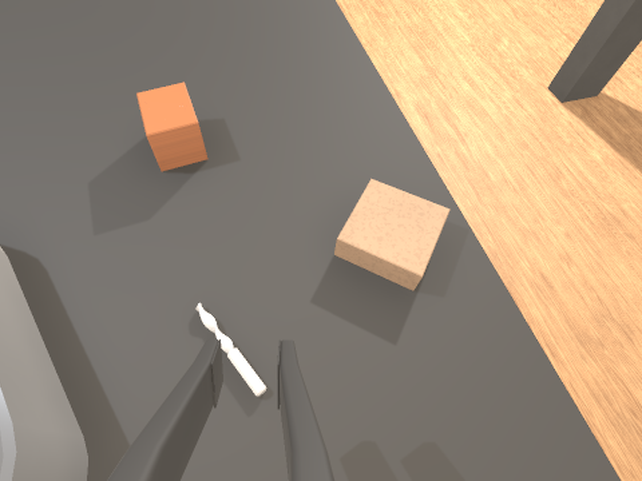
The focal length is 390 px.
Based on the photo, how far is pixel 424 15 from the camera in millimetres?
1743

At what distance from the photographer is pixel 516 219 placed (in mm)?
1184

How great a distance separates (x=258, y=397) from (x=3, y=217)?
0.909ft

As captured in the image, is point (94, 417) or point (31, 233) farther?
point (31, 233)

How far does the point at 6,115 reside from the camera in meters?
0.38

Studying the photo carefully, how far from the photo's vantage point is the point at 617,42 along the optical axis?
1.29 meters

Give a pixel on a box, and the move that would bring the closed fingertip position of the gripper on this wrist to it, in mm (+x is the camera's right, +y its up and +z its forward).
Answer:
(392, 234), offset (87, 61, 124)

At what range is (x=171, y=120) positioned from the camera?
0.33 meters

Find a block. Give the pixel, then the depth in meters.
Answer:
(171, 126), 0.322 meters

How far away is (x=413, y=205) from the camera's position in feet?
1.04

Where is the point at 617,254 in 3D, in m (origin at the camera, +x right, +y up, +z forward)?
(0.802, -0.038, 1.141)

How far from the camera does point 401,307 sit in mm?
299

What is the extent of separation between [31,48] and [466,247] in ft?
1.79

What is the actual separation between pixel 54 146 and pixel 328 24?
0.35 meters

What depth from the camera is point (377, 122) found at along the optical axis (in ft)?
1.33

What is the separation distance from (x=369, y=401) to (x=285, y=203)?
174 mm

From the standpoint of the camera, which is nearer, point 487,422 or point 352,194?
point 487,422

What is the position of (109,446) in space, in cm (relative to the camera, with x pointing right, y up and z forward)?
(-13.5, -13.2, 23.5)
